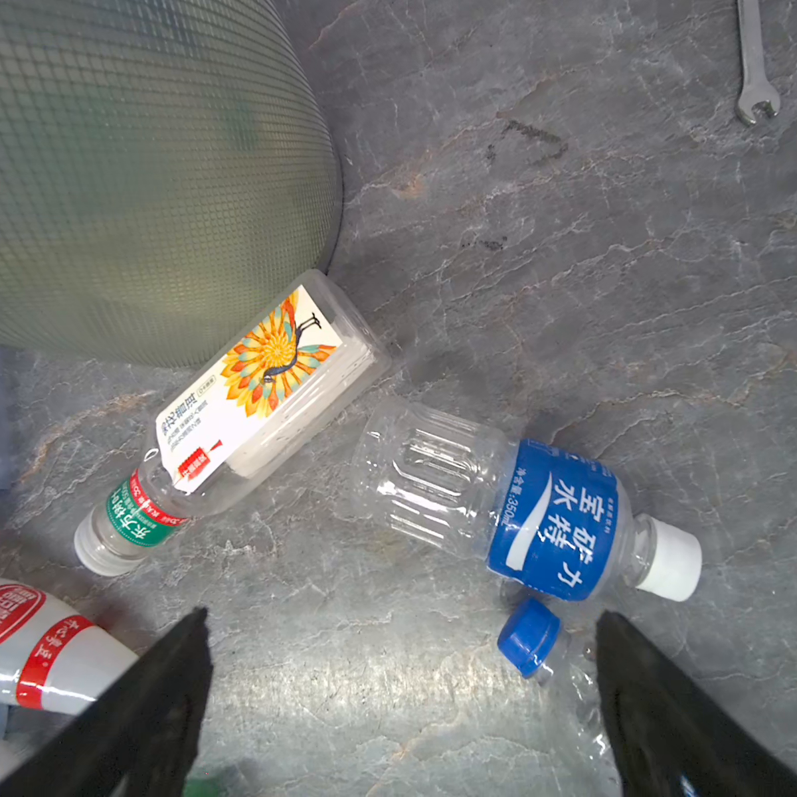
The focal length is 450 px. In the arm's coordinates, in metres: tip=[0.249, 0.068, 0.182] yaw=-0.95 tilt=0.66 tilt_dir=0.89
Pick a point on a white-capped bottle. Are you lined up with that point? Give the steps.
White-capped bottle: at (523, 510)
Spot straight below the gripper: (448, 542)
Offset right in the image ≈ 0.033 m
Offset up in the image ≈ 0.016 m
Image right, in the arm's axes = (cos(yaw), sin(yaw)) = (cos(-0.95), sin(-0.95)) = (0.582, -0.813)
Image up, in the arm's axes = (-sin(yaw), cos(yaw)) = (0.813, 0.582)
Move = offset right * image right + offset up * image up = 0.033 * (0.582, -0.813) + 0.016 * (0.813, 0.582) = (0.032, -0.018) m
Goal = tip + move = (0.249, 0.068) + (0.032, -0.018) = (0.281, 0.050) m
Distance to move = sqrt(0.032^2 + (-0.018)^2) = 0.037 m
Lined up (within 0.02 m)? 0.037 >= 0.02, so no
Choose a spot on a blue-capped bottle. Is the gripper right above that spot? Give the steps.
Blue-capped bottle: at (529, 635)
Spot straight below the gripper: (448, 542)
Offset right in the image ≈ 0.036 m
Offset up in the image ≈ -0.041 m
Image right, in the arm's axes = (cos(yaw), sin(yaw)) = (cos(-0.95), sin(-0.95)) = (0.582, -0.813)
Image up, in the arm's axes = (-sin(yaw), cos(yaw)) = (0.813, 0.582)
Move = offset right * image right + offset up * image up = 0.036 * (0.582, -0.813) + (-0.041) * (0.813, 0.582) = (-0.012, -0.053) m
Goal = tip + move = (0.249, 0.068) + (-0.012, -0.053) = (0.237, 0.015) m
Distance to move = sqrt((-0.012)^2 + (-0.053)^2) = 0.054 m
Lined up (within 0.02 m)? 0.054 >= 0.02, so no
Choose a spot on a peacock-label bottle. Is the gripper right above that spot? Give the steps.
Peacock-label bottle: at (254, 407)
Spot straight below the gripper: (448, 542)
Offset right in the image ≈ -0.095 m
Offset up in the image ≈ 0.061 m
Image right, in the arm's axes = (cos(yaw), sin(yaw)) = (cos(-0.95), sin(-0.95)) = (0.582, -0.813)
Image up, in the arm's axes = (-sin(yaw), cos(yaw)) = (0.813, 0.582)
Move = offset right * image right + offset up * image up = -0.095 * (0.582, -0.813) + 0.061 * (0.813, 0.582) = (-0.006, 0.113) m
Goal = tip + move = (0.249, 0.068) + (-0.006, 0.113) = (0.243, 0.181) m
Distance to move = sqrt((-0.006)^2 + 0.113^2) = 0.113 m
Lined up (within 0.02 m)? 0.113 >= 0.02, so no
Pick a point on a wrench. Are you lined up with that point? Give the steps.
Wrench: at (754, 68)
Spot straight below the gripper: (448, 542)
Offset right in the image ≈ 0.179 m
Offset up in the image ≈ 0.245 m
Image right, in the arm's axes = (cos(yaw), sin(yaw)) = (cos(-0.95), sin(-0.95)) = (0.582, -0.813)
Image up, in the arm's axes = (-sin(yaw), cos(yaw)) = (0.813, 0.582)
Move = offset right * image right + offset up * image up = 0.179 * (0.582, -0.813) + 0.245 * (0.813, 0.582) = (0.303, -0.003) m
Goal = tip + move = (0.249, 0.068) + (0.303, -0.003) = (0.552, 0.065) m
Distance to move = sqrt(0.303^2 + (-0.003)^2) = 0.303 m
Lined up (within 0.02 m)? 0.303 >= 0.02, so no
